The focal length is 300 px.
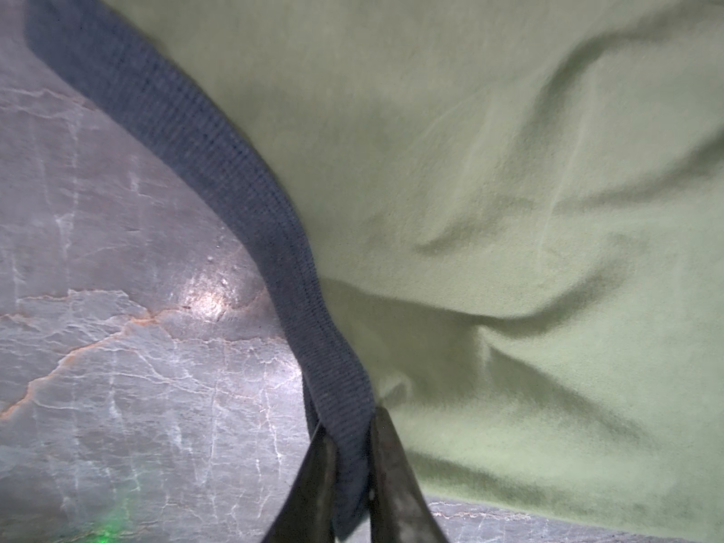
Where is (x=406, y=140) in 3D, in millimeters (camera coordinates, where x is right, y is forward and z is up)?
(16, 106, 43)

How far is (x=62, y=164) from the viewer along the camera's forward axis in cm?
9.6

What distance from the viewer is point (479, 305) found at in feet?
0.410

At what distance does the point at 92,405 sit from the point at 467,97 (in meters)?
0.178

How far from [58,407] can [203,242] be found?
8.4 cm

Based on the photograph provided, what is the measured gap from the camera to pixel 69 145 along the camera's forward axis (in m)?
0.095

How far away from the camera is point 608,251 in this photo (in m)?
0.127

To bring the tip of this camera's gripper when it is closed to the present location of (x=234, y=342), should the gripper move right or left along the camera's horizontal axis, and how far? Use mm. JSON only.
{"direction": "left", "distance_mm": 49}

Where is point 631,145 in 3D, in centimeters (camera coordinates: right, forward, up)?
(10.2, 11.6, 4.5)

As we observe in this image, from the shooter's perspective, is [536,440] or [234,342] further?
[536,440]

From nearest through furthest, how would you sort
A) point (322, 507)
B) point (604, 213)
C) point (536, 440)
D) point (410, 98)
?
point (322, 507), point (410, 98), point (604, 213), point (536, 440)

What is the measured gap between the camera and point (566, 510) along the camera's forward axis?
0.175m

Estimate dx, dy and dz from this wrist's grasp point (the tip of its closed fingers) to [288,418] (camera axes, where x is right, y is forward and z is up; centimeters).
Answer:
(-2.9, 4.1, -1.4)

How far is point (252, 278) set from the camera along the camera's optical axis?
0.118 metres

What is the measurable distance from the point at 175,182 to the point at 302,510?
3.96 inches

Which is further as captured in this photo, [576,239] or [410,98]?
[576,239]

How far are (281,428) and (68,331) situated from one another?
90 millimetres

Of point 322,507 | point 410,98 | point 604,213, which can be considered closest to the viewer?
point 322,507

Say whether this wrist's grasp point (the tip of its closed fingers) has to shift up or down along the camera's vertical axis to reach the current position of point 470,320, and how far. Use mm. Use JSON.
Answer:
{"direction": "up", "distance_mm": 29}

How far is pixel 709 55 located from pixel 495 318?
11.7 centimetres

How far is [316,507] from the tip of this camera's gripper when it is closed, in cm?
3.4

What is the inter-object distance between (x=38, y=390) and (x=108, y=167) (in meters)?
0.085

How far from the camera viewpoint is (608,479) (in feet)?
0.560

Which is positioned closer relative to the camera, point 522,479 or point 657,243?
point 657,243

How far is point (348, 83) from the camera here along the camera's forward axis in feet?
0.327

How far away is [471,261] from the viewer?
0.389ft

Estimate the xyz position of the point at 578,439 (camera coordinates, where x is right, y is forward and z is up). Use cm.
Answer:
(10.7, 15.5, -7.7)
